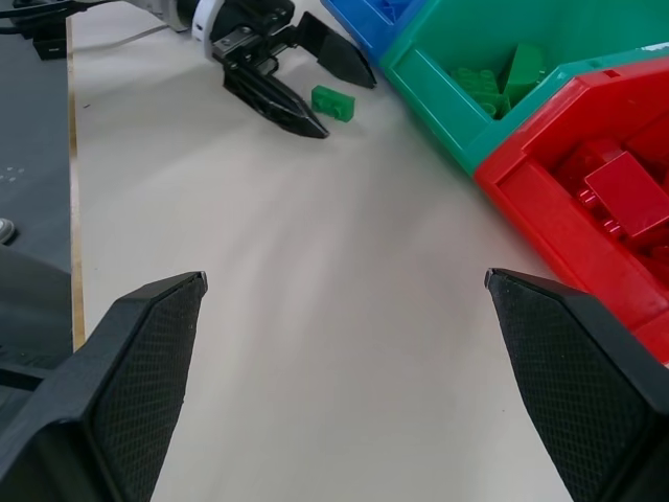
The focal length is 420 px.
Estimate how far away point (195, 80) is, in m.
0.325
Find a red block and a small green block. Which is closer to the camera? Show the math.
Red block: pixel (604, 114), depth ≈ 21.0 cm
Small green block: pixel (328, 101), depth ≈ 29.2 cm
Depths: 21.0 < 29.2
Closer: red block
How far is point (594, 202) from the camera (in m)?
0.185
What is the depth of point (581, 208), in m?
0.194
